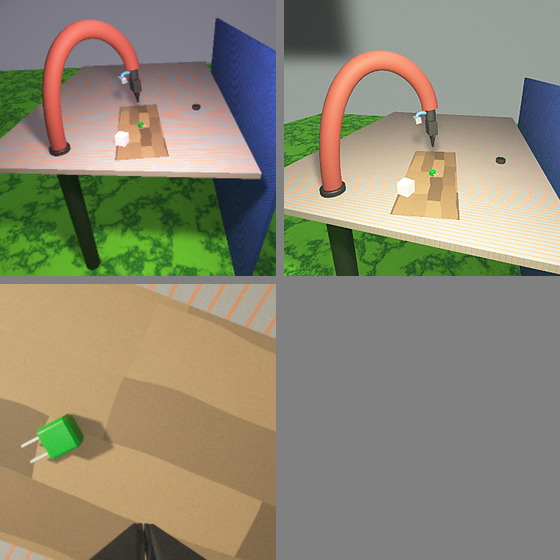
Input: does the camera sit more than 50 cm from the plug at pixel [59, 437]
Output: no
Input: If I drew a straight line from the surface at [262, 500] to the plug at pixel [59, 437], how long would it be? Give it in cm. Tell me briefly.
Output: Just about 15.7 cm.
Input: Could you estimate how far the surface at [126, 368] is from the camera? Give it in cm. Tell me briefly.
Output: Roughly 21.5 cm.
